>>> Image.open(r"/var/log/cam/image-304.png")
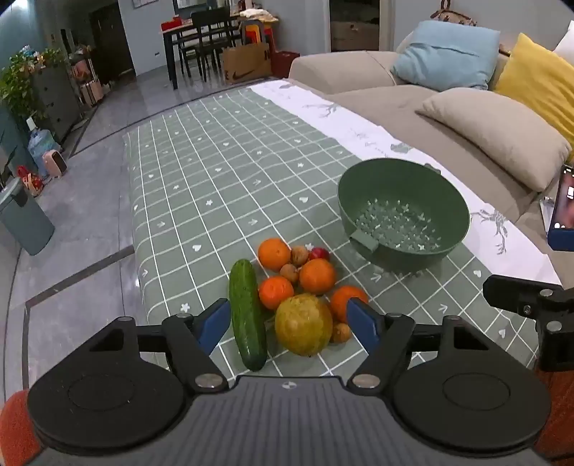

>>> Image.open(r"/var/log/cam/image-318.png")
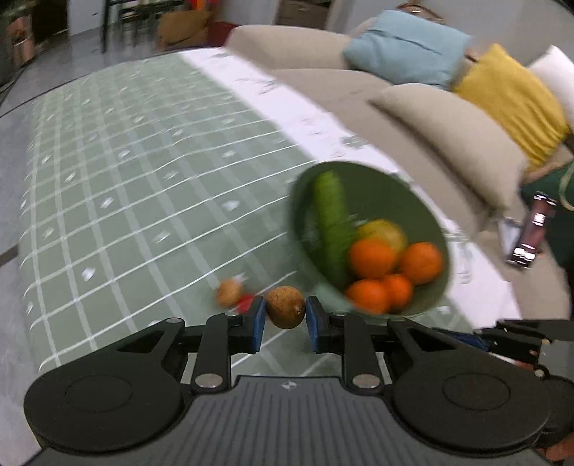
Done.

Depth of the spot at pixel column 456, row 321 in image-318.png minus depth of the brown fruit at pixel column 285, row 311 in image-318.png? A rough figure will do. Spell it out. sixteen centimetres
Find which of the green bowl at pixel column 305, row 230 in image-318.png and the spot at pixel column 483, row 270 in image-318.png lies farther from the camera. the spot at pixel column 483, row 270 in image-318.png
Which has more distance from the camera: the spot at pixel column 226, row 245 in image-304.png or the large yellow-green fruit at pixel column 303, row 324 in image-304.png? the spot at pixel column 226, row 245 in image-304.png
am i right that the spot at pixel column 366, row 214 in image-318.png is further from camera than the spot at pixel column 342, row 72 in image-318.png nope
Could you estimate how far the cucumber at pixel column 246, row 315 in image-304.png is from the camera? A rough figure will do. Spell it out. twenty-nine centimetres
